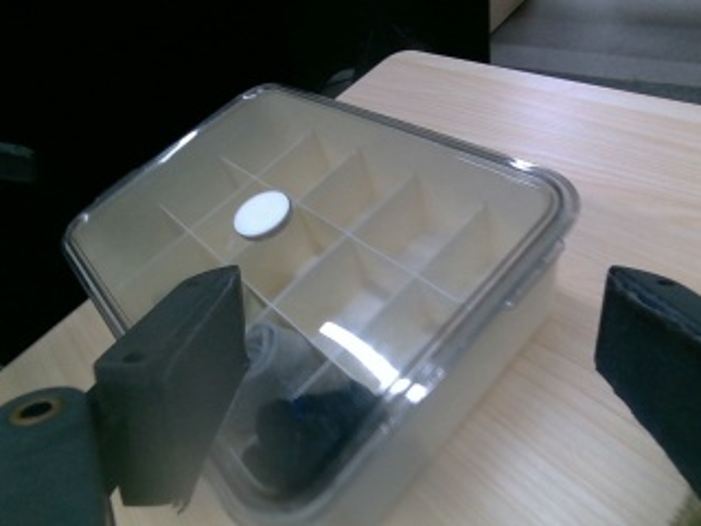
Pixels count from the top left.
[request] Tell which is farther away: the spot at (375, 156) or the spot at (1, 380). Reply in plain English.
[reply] It's the spot at (1, 380).
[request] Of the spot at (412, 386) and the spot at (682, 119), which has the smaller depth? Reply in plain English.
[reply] Should be the spot at (412, 386).
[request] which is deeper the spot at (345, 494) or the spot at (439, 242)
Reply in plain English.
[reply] That's the spot at (439, 242).
